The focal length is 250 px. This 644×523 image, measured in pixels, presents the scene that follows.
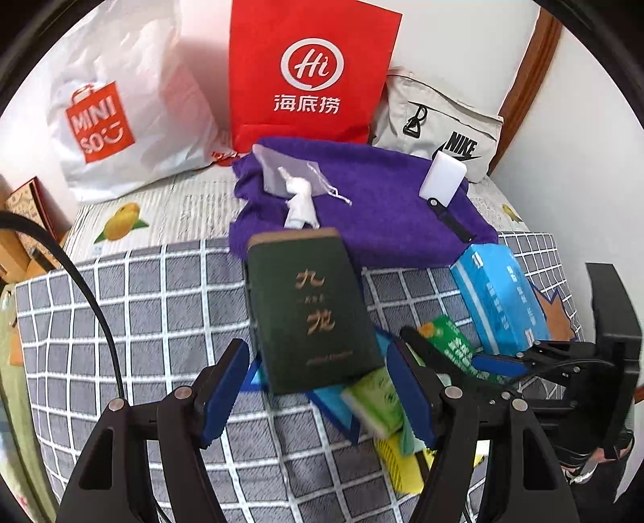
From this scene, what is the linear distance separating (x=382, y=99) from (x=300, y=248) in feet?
1.163

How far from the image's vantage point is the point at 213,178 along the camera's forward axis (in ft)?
1.002

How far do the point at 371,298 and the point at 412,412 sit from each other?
0.564ft

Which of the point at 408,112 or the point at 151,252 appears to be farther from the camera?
the point at 408,112

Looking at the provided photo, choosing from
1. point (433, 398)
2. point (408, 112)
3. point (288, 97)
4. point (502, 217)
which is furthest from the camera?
point (502, 217)

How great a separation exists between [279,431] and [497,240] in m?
0.363

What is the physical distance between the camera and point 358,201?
0.316 m

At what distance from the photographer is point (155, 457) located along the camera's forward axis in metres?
0.131

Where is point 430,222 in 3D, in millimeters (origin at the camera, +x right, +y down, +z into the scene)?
(163, -83, 326)

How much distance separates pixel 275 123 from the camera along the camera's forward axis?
316mm

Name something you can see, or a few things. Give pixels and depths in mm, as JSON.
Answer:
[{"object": "red paper bag", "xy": [314, 73], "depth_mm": 250}, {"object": "purple towel", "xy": [382, 209], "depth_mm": 318}, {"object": "white cloth", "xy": [298, 189], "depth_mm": 278}, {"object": "beige Nike bag", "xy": [439, 125], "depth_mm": 338}, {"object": "white sponge block", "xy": [443, 179], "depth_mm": 317}, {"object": "grey checked sheet", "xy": [141, 322], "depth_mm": 187}]

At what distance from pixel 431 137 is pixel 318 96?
0.210 metres

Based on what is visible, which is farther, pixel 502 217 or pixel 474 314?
pixel 502 217

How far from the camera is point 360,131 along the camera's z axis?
13.70 inches

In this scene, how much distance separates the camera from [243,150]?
349mm

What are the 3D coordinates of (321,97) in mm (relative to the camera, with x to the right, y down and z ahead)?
(6, -263, 287)

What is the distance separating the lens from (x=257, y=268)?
17.6cm

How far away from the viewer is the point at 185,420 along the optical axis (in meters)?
0.060
